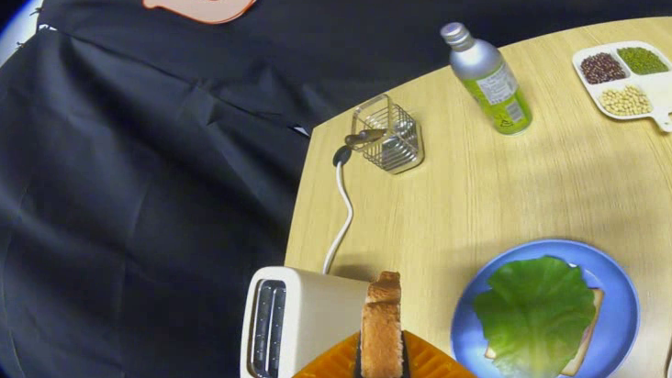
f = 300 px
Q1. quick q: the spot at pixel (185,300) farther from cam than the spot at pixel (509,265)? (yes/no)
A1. yes

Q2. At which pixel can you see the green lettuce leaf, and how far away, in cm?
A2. (535,316), 21.6 centimeters

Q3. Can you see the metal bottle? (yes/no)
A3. yes

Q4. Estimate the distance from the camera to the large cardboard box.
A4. large cardboard box not found

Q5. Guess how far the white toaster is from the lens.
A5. 28.3 centimeters

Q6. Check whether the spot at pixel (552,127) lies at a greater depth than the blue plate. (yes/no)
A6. yes

